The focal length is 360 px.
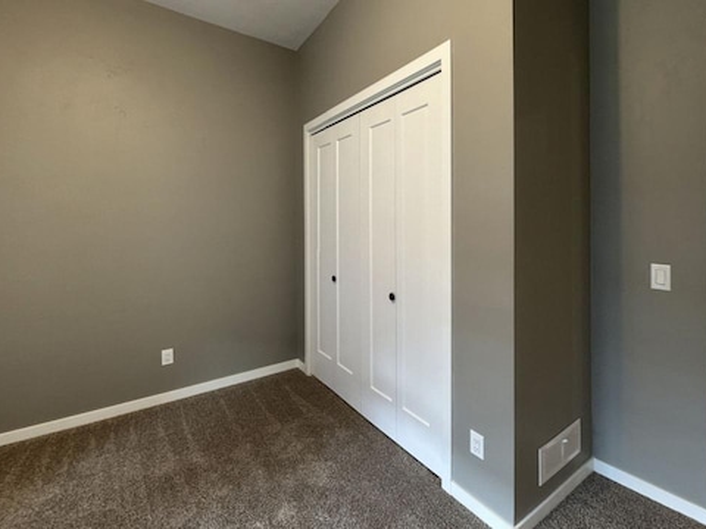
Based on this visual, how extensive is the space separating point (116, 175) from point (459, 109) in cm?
232

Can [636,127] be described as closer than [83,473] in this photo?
Yes

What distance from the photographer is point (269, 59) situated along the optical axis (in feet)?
10.2

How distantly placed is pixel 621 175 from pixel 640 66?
0.48 meters

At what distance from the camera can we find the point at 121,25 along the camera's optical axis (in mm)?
2592

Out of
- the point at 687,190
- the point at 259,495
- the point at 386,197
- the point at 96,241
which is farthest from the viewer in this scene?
the point at 96,241

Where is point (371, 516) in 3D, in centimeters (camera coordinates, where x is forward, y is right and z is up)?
(159, 9, -111)

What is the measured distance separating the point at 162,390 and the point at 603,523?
2.85 m

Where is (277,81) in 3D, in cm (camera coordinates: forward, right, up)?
(315, -62, 156)

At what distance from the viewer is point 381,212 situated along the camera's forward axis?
7.18ft

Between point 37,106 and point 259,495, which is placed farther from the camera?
point 37,106

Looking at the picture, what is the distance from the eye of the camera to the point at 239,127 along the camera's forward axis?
9.90 ft

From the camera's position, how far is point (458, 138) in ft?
5.23

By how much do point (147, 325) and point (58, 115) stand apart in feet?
4.79

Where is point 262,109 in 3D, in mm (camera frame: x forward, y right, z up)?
(3109, -736, 1300)

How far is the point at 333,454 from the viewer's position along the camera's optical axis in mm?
2063

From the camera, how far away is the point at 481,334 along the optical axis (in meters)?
1.53

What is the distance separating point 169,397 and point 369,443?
163 cm

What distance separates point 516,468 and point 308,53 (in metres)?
3.19

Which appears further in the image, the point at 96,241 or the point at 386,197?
the point at 96,241

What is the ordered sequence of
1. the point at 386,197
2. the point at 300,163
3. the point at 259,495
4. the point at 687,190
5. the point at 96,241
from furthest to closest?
the point at 300,163 > the point at 96,241 > the point at 386,197 > the point at 259,495 > the point at 687,190

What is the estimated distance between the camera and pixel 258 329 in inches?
125

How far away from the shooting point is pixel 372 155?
2239 millimetres
